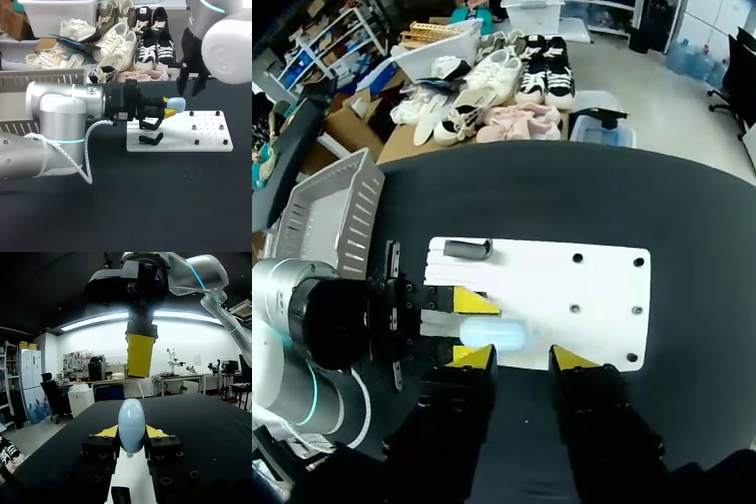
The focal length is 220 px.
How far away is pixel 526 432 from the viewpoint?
22.7cm

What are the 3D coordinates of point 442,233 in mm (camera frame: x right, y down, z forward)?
(-90, -27, 314)

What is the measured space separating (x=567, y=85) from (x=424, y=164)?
1.891 feet

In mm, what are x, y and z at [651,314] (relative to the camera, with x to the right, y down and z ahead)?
(188, 79, 230)

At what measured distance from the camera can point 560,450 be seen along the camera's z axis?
21.0cm

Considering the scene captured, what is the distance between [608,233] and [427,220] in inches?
10.26

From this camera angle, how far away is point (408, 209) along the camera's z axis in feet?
1.116

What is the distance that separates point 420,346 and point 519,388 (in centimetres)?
15.7

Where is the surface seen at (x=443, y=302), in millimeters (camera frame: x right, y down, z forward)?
(-45, 37, 157)

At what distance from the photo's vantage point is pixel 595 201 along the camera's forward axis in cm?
28.0

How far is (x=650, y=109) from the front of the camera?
3.784 feet

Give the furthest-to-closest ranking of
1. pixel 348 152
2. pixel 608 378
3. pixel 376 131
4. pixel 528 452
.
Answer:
pixel 376 131 → pixel 348 152 → pixel 528 452 → pixel 608 378

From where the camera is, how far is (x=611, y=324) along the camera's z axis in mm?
233

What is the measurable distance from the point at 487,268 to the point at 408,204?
181mm

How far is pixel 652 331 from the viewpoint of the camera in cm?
22.5

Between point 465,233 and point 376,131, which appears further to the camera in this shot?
point 376,131

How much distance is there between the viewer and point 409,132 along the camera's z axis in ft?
2.383

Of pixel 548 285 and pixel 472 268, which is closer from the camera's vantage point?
pixel 548 285

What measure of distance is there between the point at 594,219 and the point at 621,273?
0.264 ft

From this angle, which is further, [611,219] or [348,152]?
[348,152]

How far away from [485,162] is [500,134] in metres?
0.303

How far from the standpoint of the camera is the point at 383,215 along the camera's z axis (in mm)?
351

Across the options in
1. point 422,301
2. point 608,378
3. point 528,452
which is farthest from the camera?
point 528,452
